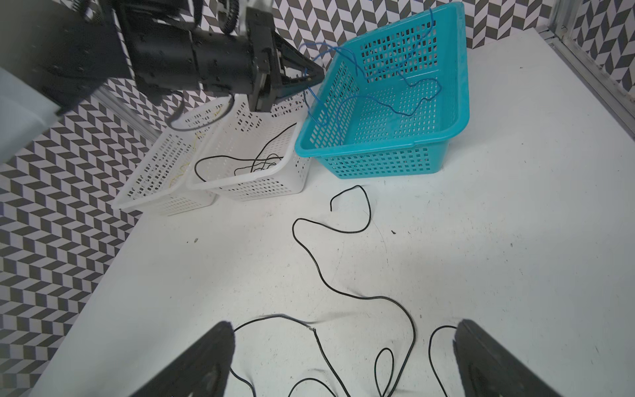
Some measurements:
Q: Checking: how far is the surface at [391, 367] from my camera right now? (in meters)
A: approx. 0.258 m
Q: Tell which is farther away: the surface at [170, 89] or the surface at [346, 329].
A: the surface at [346, 329]
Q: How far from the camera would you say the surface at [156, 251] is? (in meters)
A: approx. 0.627 m
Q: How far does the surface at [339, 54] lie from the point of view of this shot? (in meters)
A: approx. 0.507 m
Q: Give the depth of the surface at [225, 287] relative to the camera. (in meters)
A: approx. 0.454 m
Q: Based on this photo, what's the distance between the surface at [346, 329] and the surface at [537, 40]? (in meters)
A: approx. 0.617 m
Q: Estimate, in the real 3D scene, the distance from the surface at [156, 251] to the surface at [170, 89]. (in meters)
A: approx. 0.560 m
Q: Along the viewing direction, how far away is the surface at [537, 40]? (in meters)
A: approx. 0.436 m
